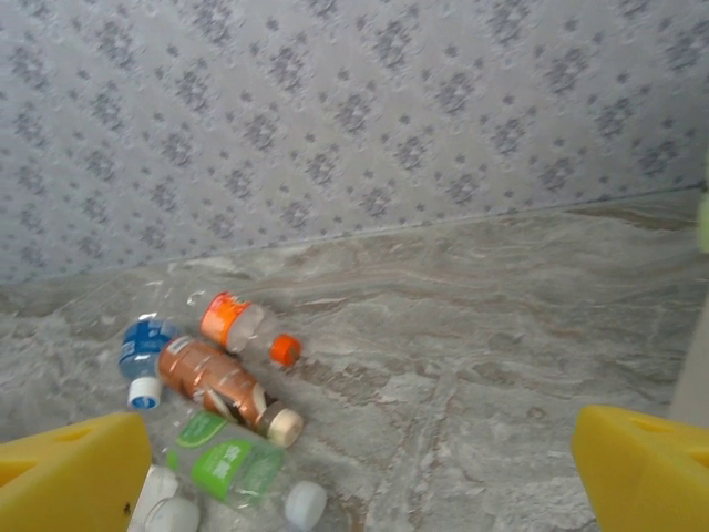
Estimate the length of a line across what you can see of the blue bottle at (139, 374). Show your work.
Actual span ≈ 9.4 cm
Endpoints: (130, 406), (156, 320)
Apparent span = √((156 - 130)² + (406 - 320)²) = 90 px
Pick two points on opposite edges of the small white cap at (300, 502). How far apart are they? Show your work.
Actual span ≈ 3.0 cm
Endpoints: (287, 496), (321, 513)
Apparent span = √((321 - 287)² + (513 - 496)²) = 38 px
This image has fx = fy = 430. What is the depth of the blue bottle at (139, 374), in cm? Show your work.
Distance from the camera = focal length × actual span / apparent span = 430 × 9.4 / 90 = 44.9 cm
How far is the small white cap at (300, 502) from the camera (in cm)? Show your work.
Distance from the camera = focal length × actual span / apparent span = 430 × 3.0 / 38 = 33.9 cm
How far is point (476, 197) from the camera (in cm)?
57.2
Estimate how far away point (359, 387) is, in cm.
43.4
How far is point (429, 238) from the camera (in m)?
0.56
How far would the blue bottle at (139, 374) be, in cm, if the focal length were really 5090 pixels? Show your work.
Distance from the camera = focal length × actual span / apparent span = 5090 × 9.4 / 90 = 531.6 cm
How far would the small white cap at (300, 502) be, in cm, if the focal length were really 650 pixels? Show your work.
Distance from the camera = focal length × actual span / apparent span = 650 × 3.0 / 38 = 51.3 cm
